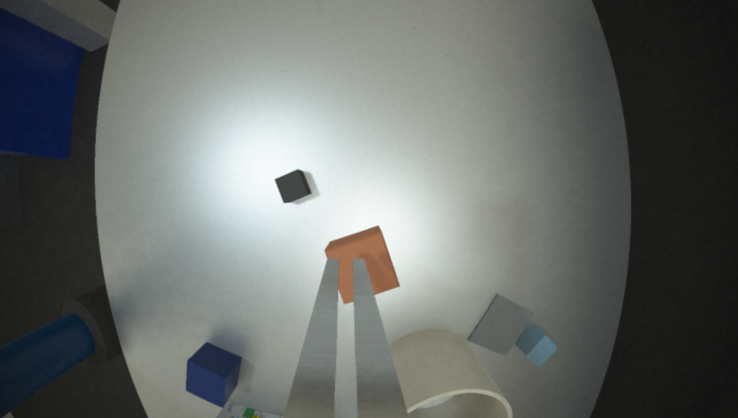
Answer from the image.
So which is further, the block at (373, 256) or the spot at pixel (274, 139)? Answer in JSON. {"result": "spot at pixel (274, 139)"}
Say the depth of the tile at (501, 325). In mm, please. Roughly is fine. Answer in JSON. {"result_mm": 230}
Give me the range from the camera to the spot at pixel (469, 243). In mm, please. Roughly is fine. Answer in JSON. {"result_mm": 228}
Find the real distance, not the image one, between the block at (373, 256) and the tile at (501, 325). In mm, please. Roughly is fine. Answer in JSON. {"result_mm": 142}
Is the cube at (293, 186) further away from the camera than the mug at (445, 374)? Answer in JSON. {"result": true}
